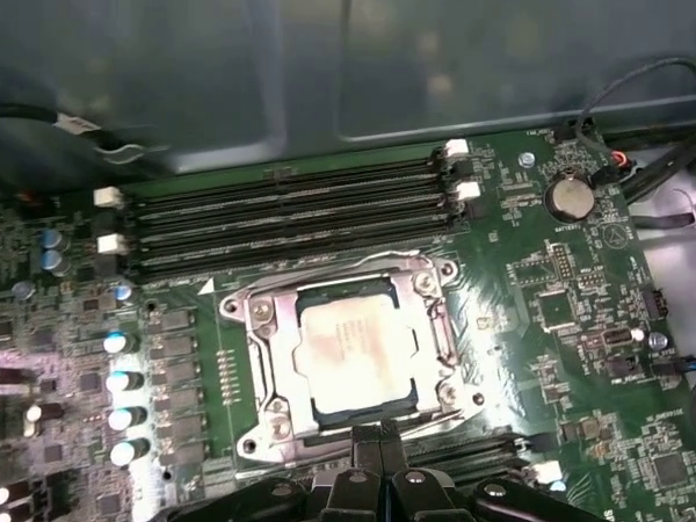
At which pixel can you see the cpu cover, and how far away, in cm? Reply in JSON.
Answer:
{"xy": [437, 331], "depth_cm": 19.1}

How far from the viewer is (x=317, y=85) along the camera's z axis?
6.57 inches

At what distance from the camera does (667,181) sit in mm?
245

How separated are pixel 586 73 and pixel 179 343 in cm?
20.1

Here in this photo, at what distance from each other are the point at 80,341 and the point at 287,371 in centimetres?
8.4

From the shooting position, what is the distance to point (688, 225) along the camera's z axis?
0.773 feet

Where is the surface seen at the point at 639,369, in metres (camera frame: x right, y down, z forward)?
(0.128, 0.048, 0.199)

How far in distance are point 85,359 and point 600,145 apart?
0.239m

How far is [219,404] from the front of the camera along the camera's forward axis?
18.2 cm

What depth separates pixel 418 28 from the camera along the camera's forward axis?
5.81 inches

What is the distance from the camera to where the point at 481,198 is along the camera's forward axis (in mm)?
214

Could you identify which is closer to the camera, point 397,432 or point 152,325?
point 397,432

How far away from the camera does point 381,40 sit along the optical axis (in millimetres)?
150

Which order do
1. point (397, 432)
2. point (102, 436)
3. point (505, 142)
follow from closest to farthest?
1. point (397, 432)
2. point (102, 436)
3. point (505, 142)

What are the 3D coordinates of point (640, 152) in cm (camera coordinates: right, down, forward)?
(15.9, -5.9, 24.7)

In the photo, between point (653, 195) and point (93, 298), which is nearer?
point (93, 298)

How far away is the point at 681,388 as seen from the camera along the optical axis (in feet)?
0.652

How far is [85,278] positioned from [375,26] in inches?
5.92
